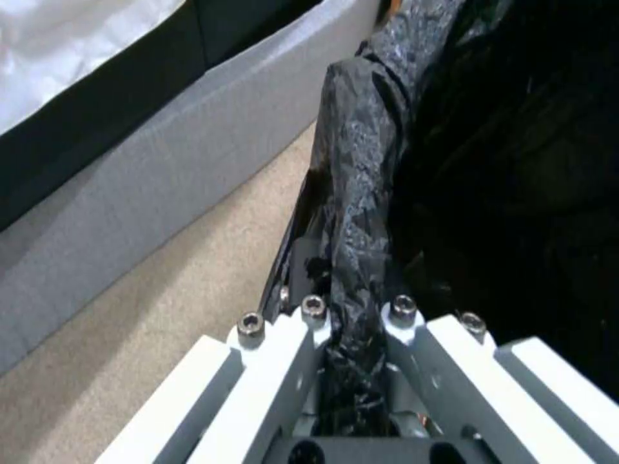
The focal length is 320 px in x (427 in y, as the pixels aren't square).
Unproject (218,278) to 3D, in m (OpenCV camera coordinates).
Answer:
(-0.156, 0.061, 0.537)

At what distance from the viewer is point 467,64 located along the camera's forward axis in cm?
15.5

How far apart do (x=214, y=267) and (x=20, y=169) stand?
0.919 feet

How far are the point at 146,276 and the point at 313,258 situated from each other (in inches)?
19.98

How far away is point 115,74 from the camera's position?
14.91 inches

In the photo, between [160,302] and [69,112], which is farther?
[160,302]

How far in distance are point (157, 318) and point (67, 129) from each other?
0.789 ft

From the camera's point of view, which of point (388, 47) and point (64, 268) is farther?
point (64, 268)

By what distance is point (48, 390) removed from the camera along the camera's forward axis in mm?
434

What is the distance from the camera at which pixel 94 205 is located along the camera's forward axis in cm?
43.7

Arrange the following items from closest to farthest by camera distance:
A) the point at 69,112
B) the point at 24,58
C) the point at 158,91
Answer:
the point at 24,58 → the point at 69,112 → the point at 158,91

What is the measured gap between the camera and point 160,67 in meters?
0.441

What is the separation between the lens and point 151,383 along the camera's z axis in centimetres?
44.3

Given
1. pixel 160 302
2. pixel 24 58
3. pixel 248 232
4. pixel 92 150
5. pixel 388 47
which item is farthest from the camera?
pixel 248 232

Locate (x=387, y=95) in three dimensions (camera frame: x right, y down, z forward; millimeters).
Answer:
(32, -42, 130)

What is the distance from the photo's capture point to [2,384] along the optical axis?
436 millimetres

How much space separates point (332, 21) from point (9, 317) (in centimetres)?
67.1

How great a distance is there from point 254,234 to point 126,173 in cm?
22.3

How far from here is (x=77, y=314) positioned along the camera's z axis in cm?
49.2

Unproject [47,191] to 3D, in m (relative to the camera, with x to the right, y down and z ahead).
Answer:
(-0.308, -0.035, 0.364)

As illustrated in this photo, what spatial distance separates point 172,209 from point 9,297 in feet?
0.747

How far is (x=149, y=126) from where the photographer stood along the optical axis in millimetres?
457

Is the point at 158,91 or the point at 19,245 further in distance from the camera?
the point at 158,91
